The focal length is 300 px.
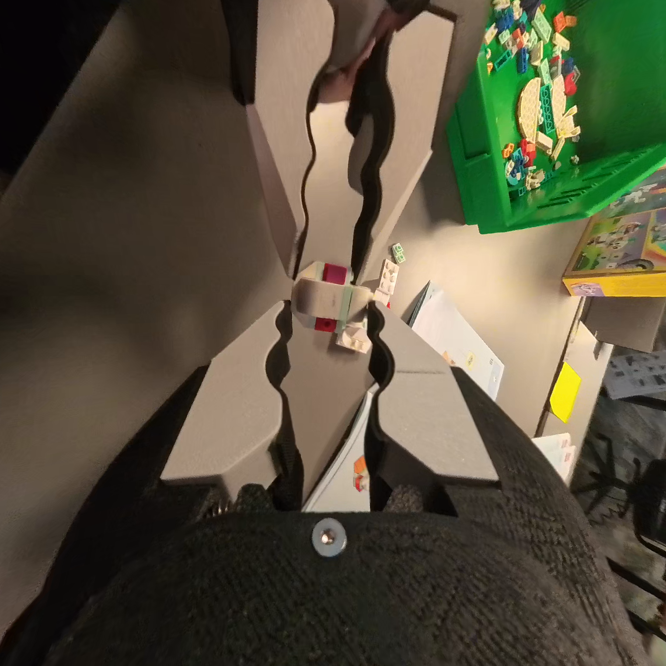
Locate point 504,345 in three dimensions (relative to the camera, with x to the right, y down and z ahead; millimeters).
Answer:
(212, 17, 369)

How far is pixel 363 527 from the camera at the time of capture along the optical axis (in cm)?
5.2

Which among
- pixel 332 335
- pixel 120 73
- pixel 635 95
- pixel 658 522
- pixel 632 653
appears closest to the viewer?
pixel 632 653

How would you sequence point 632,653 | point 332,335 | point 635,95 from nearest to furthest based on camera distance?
point 632,653
point 332,335
point 635,95

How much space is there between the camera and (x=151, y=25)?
0.16 meters

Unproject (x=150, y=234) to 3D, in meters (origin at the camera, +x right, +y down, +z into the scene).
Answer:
(-0.106, -0.057, 0.172)

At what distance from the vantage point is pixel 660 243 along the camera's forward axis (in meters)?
0.35

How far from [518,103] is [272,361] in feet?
1.31

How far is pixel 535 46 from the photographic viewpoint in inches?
12.38

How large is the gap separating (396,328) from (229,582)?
88mm

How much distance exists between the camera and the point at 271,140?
0.10 m

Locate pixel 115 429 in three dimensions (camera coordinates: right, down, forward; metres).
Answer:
(-0.128, 0.057, 0.174)

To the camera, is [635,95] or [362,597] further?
[635,95]

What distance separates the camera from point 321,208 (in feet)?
0.74

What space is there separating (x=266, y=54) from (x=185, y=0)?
136 millimetres

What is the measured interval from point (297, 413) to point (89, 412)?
13.0 centimetres

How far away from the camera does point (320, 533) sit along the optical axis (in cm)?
5.2

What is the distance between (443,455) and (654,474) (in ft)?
10.10

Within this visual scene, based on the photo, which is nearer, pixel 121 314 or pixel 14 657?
pixel 14 657

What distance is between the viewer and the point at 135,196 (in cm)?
16.6

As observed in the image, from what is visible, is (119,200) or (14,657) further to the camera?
(119,200)

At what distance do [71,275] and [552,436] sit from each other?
0.59m

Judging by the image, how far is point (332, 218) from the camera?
0.755 ft
